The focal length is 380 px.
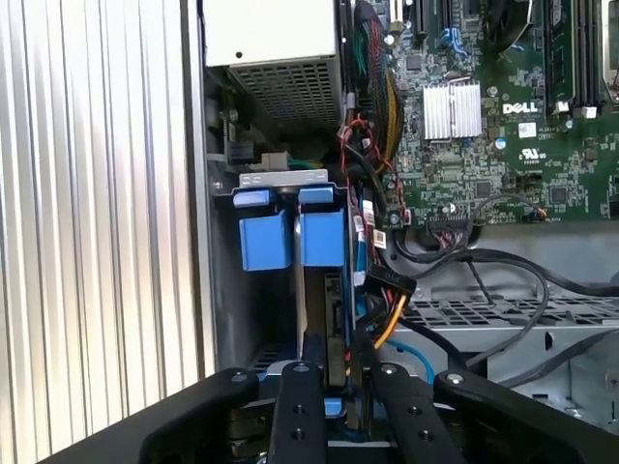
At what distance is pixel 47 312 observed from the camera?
0.388 metres

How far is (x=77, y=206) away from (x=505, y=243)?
403mm

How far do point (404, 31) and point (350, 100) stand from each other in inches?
2.81

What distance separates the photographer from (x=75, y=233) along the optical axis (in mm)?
381

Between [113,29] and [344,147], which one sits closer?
[344,147]

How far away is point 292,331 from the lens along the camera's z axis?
33.4 cm

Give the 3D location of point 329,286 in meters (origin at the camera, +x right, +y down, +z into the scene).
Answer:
(0.010, 0.025, 0.193)

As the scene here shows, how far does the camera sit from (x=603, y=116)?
0.974 feet

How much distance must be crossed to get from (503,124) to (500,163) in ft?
0.105

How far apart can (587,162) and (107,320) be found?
45.4 cm

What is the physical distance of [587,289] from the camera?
0.919ft

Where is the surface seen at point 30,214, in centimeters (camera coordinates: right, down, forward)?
(-28.7, -2.3, 38.7)

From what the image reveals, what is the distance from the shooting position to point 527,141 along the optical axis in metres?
0.305

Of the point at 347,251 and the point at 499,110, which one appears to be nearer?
the point at 347,251

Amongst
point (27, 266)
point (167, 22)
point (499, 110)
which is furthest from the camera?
point (27, 266)

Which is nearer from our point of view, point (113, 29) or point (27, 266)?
point (113, 29)

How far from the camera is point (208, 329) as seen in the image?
18.7 cm

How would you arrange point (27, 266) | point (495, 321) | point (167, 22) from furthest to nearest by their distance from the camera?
point (27, 266) → point (167, 22) → point (495, 321)

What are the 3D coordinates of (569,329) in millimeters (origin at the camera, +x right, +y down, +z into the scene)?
(157, 56, 229)

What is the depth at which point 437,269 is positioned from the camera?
31.8 cm

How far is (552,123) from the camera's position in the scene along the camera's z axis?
30.2cm

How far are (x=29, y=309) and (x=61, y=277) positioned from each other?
51 mm

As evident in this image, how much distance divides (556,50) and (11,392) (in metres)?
0.593
